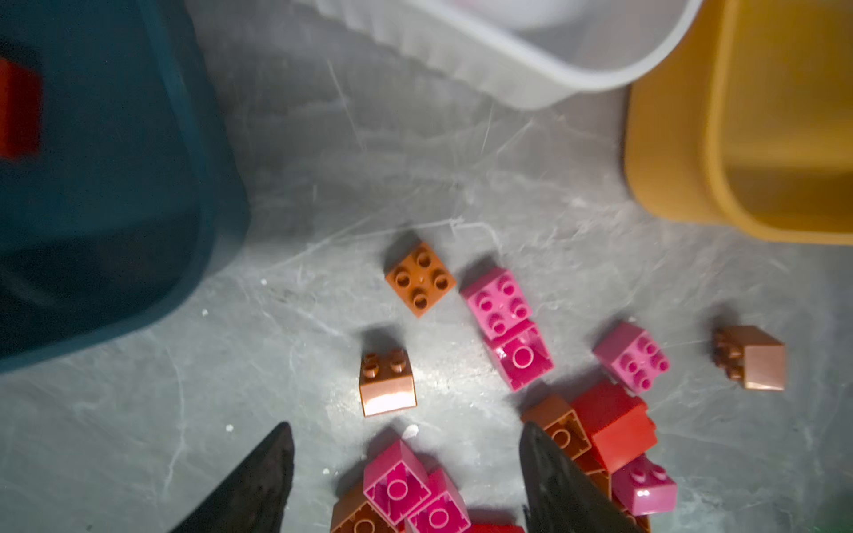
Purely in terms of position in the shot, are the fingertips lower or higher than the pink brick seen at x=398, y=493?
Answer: higher
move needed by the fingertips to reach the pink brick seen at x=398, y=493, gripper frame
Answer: 1.0 cm left, 12.0 cm down, 4.8 cm forward
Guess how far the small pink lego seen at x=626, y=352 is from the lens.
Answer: 20.2 cm
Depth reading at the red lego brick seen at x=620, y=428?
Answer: 19.5 cm
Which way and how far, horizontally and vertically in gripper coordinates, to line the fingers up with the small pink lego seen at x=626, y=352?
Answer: 14.5 cm right, 5.1 cm down
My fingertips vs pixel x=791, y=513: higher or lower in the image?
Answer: higher
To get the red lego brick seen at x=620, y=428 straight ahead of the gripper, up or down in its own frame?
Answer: down
